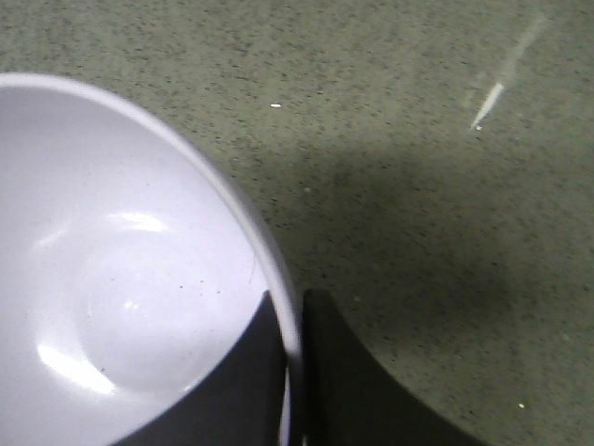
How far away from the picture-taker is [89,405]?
0.509 ft

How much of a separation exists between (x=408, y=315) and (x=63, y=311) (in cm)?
22.1

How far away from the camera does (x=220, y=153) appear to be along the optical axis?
35.0 centimetres

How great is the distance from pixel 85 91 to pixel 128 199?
0.150 ft

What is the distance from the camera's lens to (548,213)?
32.6 centimetres

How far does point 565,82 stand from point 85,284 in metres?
0.356

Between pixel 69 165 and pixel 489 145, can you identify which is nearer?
pixel 69 165

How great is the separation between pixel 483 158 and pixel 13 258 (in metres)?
0.299

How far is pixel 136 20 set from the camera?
38.2cm

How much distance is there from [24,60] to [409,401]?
41.8 cm

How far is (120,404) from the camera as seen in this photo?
0.156 m

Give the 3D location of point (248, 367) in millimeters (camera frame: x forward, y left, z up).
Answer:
(81, 8, -25)

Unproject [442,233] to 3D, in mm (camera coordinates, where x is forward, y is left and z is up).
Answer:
(327, -101, -7)

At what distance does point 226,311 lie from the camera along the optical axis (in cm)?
14.7

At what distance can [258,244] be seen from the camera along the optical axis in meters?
0.101

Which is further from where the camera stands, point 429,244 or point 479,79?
point 479,79

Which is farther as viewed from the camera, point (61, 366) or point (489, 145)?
point (489, 145)

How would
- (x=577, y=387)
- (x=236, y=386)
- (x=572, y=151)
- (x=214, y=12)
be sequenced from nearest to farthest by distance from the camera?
(x=236, y=386) < (x=577, y=387) < (x=572, y=151) < (x=214, y=12)

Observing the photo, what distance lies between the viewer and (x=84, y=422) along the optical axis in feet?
0.499

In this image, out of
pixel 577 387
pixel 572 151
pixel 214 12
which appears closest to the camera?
pixel 577 387

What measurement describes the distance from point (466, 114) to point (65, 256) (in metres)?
0.294

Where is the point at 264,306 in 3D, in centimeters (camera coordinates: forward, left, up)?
(10.6, 0.7, -1.9)

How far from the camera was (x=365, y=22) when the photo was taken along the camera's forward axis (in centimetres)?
37.2
